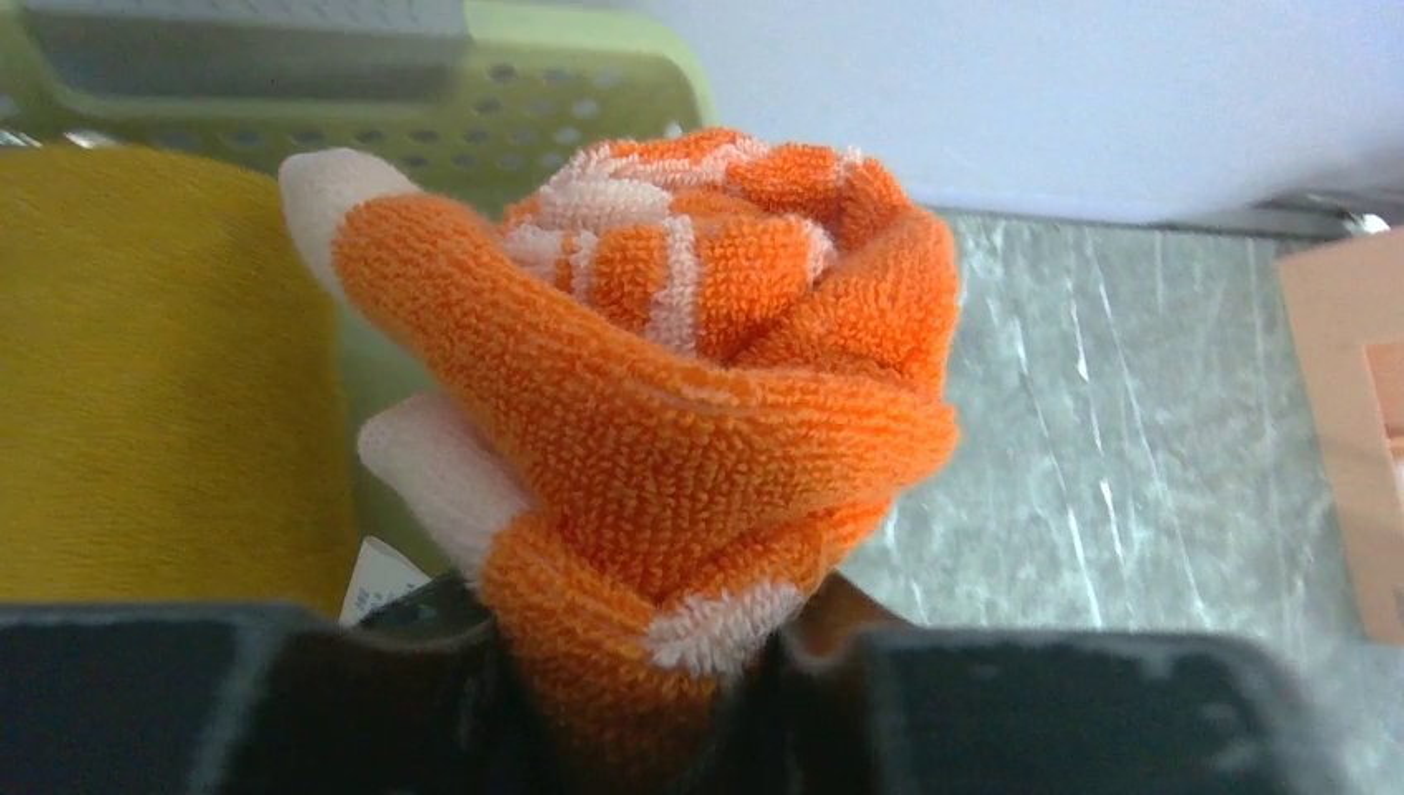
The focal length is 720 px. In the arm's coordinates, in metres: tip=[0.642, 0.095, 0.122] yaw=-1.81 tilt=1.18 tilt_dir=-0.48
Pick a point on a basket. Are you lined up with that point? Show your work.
Basket: at (471, 90)
Where the gripper would land if lowered straight down: (670, 485)
Gap right in the picture ≈ -0.041 m
Gap up in the picture ≈ 0.103 m
Picture right, in the arm's axes = (cos(yaw), sin(yaw)) = (cos(-1.81), sin(-1.81)) = (-0.237, -0.972)
Picture up, in the arm's axes = (-sin(yaw), cos(yaw)) = (0.972, -0.237)
Move = gap right × picture right + gap up × picture up = -0.041 × (-0.237, -0.972) + 0.103 × (0.972, -0.237) = (0.110, 0.015) m
Target = tip + move = (0.642, 0.095) + (0.110, 0.015) = (0.752, 0.110) m
Distance to move = √(0.110² + 0.015²) = 0.111 m
Lined up (within 0.02 m)? 0.111 ≥ 0.02, so no
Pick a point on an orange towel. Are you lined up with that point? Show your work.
Orange towel: at (659, 404)
Where the gripper would land if lowered straight down: (670, 485)
Gap right in the picture ≈ -0.038 m
Gap up in the picture ≈ 0.000 m
Picture right, in the arm's axes = (cos(yaw), sin(yaw)) = (cos(-1.81), sin(-1.81)) = (-0.237, -0.972)
Picture up, in the arm's axes = (-sin(yaw), cos(yaw)) = (0.972, -0.237)
Move = gap right × picture right + gap up × picture up = -0.038 × (-0.237, -0.972) + 0.000 × (0.972, -0.237) = (0.009, 0.037) m
Target = tip + move = (0.642, 0.095) + (0.009, 0.037) = (0.651, 0.132) m
Distance to move = √(0.009² + 0.037²) = 0.038 m
Lined up (within 0.02 m)? 0.038 ≥ 0.02, so no
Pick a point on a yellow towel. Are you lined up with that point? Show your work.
Yellow towel: at (177, 481)
Where the gripper would land if lowered straight down: (670, 485)
Gap right in the picture ≈ -0.088 m
Gap up in the picture ≈ -0.002 m
Picture right, in the arm's axes = (cos(yaw), sin(yaw)) = (cos(-1.81), sin(-1.81)) = (-0.237, -0.972)
Picture up, in the arm's axes = (-sin(yaw), cos(yaw)) = (0.972, -0.237)
Move = gap right × picture right + gap up × picture up = -0.088 × (-0.237, -0.972) + (-0.002) × (0.972, -0.237) = (0.019, 0.086) m
Target = tip + move = (0.642, 0.095) + (0.019, 0.086) = (0.661, 0.181) m
Distance to move = √(0.019² + 0.086²) = 0.088 m
Lined up (within 0.02 m)? 0.088 ≥ 0.02, so no
